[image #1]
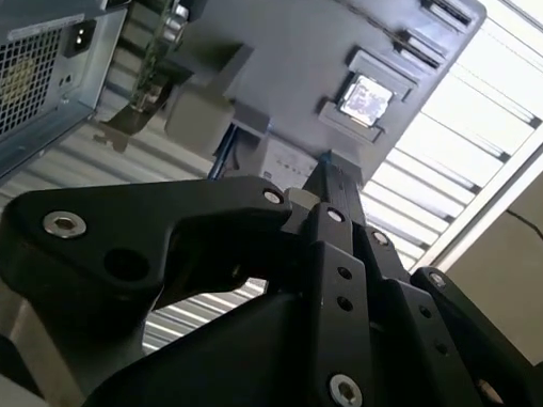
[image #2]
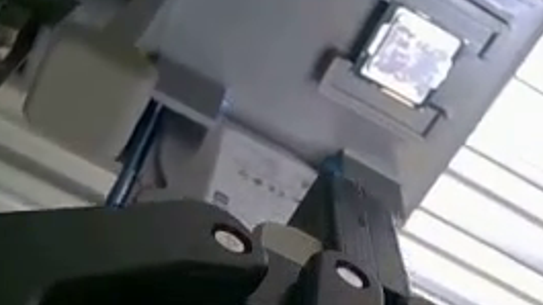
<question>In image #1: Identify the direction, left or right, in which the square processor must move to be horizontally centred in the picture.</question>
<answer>left</answer>
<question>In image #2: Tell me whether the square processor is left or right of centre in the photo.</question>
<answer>right</answer>
